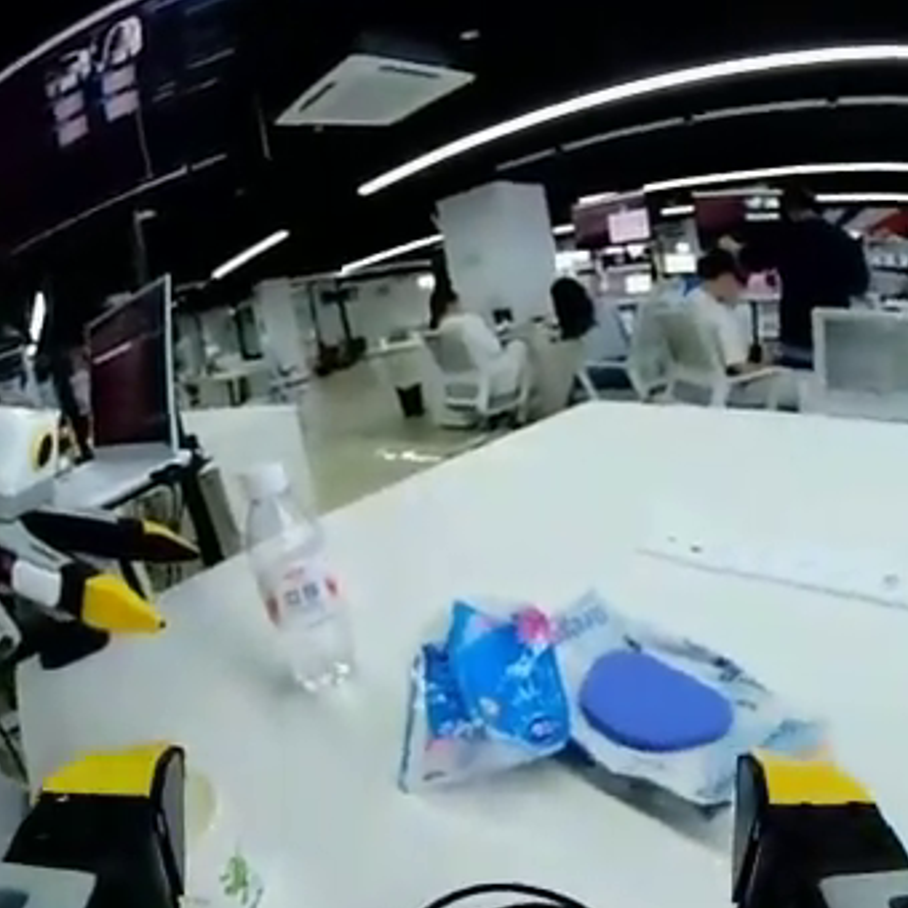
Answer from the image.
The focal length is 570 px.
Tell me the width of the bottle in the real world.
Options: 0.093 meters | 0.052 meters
0.052 meters
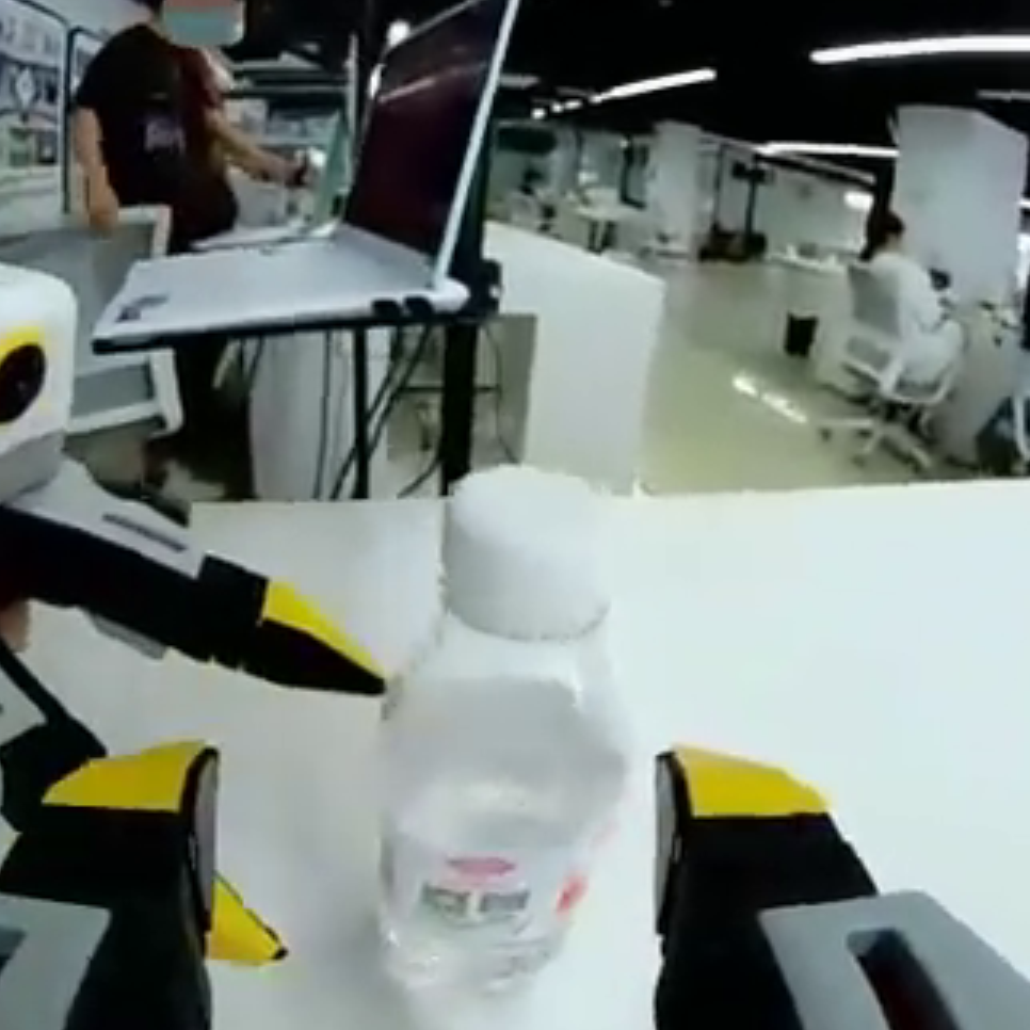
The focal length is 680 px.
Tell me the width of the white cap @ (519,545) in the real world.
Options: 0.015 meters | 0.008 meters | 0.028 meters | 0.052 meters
0.028 meters
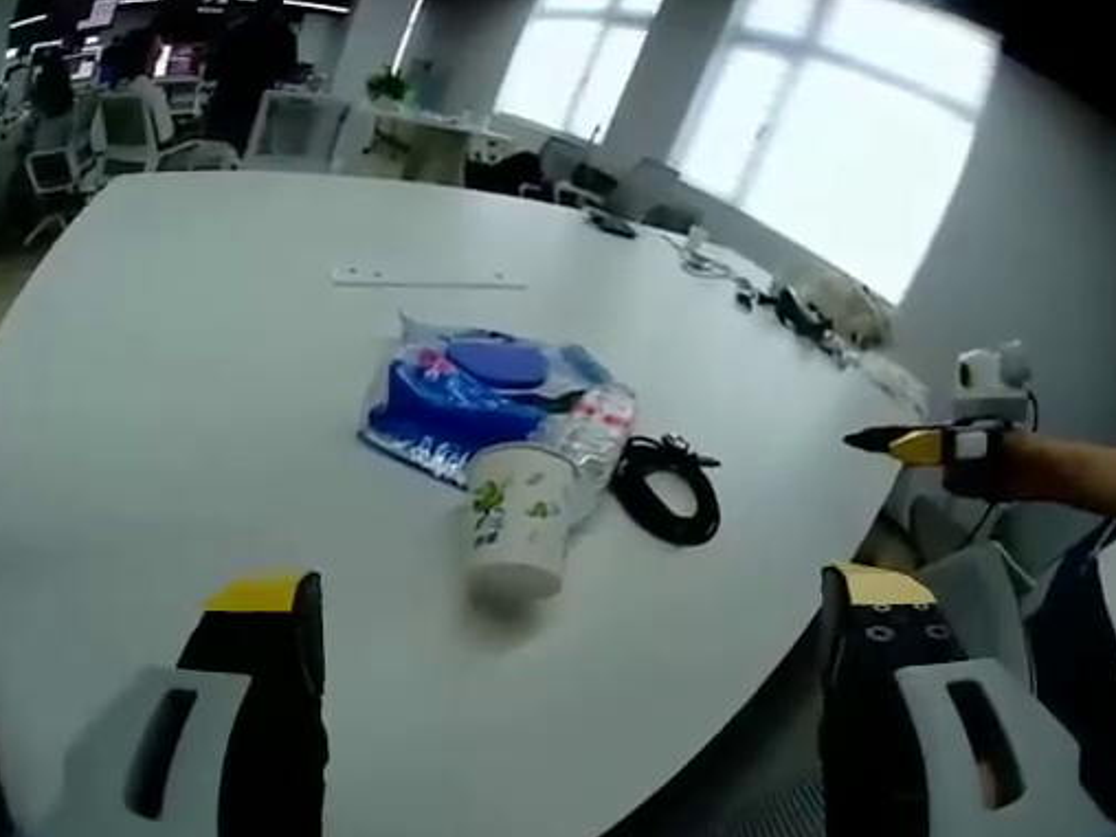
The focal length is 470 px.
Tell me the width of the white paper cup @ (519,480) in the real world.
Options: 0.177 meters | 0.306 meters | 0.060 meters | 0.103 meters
0.060 meters
